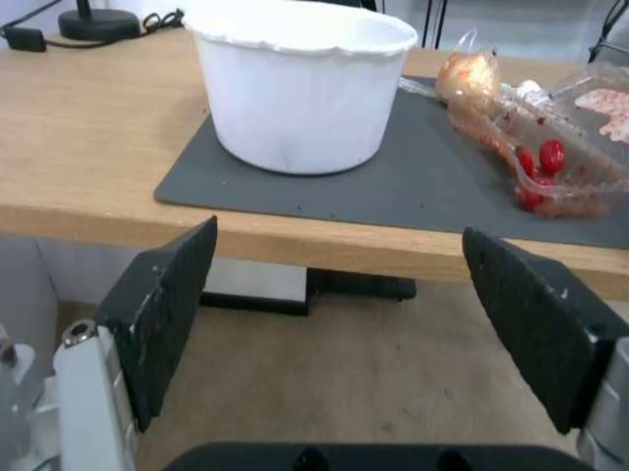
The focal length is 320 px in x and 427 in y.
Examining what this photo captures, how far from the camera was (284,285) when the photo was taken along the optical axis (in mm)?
1210

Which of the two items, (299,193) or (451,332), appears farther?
(451,332)

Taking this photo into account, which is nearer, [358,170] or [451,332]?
[358,170]

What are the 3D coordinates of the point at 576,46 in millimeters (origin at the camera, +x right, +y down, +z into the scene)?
(2287, -1245, 2765)

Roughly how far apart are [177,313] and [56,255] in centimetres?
129.1

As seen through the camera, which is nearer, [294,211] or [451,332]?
[294,211]

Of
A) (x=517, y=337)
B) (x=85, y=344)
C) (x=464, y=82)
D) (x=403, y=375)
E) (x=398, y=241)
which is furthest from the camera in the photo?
(x=403, y=375)

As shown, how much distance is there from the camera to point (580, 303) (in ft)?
0.257

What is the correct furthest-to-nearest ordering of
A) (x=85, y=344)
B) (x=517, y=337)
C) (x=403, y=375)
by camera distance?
(x=403, y=375)
(x=517, y=337)
(x=85, y=344)

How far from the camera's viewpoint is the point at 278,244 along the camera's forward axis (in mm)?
263

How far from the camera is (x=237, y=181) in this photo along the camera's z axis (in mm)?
297

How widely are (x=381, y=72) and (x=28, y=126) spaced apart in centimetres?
38.2

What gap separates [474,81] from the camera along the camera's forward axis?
43.0 centimetres

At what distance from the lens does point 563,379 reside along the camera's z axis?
0.078m

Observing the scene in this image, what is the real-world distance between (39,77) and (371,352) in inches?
41.56

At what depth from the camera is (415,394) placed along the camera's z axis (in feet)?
3.528

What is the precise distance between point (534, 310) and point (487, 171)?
0.286 metres

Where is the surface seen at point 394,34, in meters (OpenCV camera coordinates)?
(0.085, -0.163, 0.343)

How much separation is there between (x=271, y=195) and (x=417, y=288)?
124.6 cm

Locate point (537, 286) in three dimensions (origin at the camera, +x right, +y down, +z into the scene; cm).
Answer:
(6.0, 1.0, 8.5)

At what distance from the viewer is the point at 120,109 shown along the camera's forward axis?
39.6cm

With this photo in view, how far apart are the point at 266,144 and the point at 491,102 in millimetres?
319

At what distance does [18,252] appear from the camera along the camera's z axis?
3.155 feet
